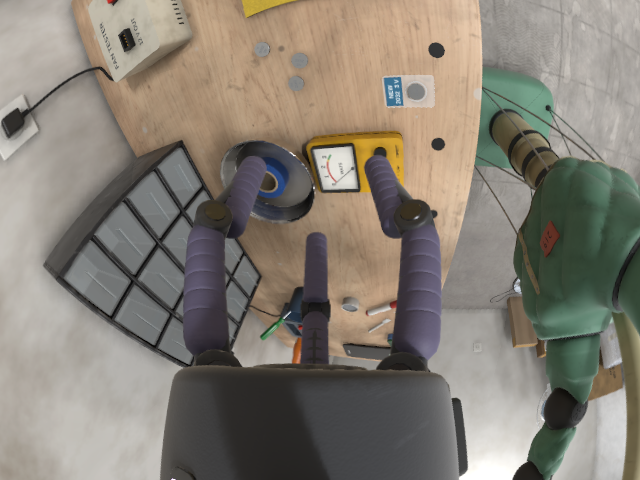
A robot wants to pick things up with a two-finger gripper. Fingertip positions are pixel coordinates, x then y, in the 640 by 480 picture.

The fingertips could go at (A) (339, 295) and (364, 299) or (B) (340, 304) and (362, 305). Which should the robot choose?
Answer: B

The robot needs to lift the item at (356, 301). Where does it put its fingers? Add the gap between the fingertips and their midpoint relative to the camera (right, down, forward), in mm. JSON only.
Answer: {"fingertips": [[338, 300], [362, 304]], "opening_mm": 63, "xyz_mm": [80, 161, 613]}

